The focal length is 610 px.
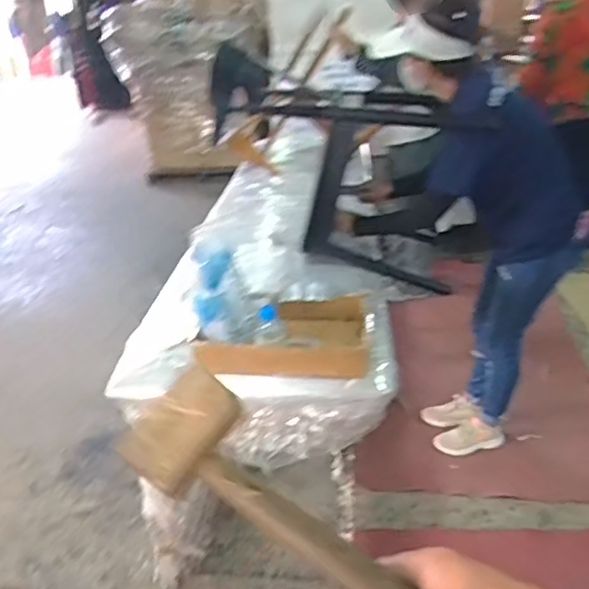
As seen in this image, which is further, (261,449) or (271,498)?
(261,449)

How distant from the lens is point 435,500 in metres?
1.905

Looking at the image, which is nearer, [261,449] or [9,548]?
[261,449]

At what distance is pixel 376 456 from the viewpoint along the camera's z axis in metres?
2.038

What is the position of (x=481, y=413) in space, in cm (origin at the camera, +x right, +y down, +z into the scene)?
(64.4, 41.3, 208.1)

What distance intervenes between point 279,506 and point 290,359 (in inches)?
32.83

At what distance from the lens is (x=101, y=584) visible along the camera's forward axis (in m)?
1.656

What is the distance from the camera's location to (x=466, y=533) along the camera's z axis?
1.775 meters

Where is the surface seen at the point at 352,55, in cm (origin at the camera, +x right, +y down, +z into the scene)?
(24.9, -103.0, 275.0)

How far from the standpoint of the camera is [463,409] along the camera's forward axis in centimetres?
217.2

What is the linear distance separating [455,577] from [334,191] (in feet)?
4.762

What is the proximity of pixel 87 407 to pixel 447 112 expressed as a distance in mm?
1679

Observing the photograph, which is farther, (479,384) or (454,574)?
(479,384)

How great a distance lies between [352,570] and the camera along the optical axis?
0.400 meters

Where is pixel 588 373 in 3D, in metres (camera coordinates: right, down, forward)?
(1.186, 0.323, 2.456)

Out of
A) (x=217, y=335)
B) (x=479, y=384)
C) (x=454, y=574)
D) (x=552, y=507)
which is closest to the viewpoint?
(x=454, y=574)

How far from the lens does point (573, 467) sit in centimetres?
201.4

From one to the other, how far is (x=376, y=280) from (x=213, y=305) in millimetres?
669

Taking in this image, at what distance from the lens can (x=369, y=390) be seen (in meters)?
1.240

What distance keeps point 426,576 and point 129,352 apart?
1.169 metres

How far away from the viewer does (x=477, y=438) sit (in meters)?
2.076

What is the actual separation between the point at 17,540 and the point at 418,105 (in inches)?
71.24

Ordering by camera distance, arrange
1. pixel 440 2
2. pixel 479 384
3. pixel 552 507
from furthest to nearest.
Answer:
1. pixel 479 384
2. pixel 552 507
3. pixel 440 2
